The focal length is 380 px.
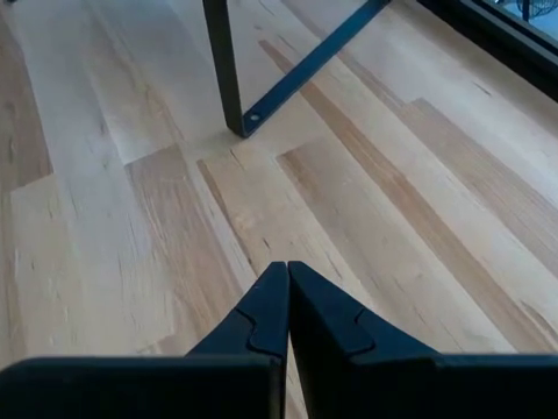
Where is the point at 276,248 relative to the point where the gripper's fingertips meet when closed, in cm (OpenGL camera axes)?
(-0.6, -0.3, -10.3)

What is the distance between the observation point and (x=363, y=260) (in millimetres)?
208

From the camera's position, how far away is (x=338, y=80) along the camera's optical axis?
0.922 ft

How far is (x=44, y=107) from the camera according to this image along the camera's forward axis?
0.911ft

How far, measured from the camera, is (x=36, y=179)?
0.242 metres

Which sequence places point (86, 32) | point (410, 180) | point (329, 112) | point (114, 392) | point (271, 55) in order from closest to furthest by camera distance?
point (114, 392) → point (410, 180) → point (329, 112) → point (271, 55) → point (86, 32)

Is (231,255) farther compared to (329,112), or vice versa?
(329,112)

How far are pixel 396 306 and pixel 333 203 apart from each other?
68 mm

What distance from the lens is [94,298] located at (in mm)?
199

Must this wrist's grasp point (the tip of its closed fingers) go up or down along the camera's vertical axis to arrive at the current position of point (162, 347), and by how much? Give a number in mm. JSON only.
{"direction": "down", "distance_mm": 50}

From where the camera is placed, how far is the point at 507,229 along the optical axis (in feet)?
0.704

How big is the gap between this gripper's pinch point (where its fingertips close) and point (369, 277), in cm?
10.4

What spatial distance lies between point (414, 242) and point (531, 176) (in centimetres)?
8.7

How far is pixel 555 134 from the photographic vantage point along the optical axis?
0.248 metres

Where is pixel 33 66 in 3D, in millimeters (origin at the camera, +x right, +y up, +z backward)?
(-207, 120, -304)

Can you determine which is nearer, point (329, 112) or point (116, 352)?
point (116, 352)

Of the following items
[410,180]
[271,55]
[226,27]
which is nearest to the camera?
[226,27]

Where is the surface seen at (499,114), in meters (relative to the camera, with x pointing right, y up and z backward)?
(0.146, 0.063, -0.258)

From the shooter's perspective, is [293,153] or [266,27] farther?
[266,27]

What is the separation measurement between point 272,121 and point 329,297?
0.198m

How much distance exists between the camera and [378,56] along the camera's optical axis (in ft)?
0.962

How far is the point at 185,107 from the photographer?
272mm

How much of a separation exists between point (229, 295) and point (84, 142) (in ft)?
0.512

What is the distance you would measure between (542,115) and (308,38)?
0.574 feet

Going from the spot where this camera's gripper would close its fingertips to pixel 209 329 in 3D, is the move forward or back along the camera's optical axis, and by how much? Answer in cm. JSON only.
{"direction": "forward", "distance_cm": 8.0}

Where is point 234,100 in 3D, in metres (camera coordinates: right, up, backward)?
(-0.027, 0.065, -0.226)

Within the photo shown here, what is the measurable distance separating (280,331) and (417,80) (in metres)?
0.260
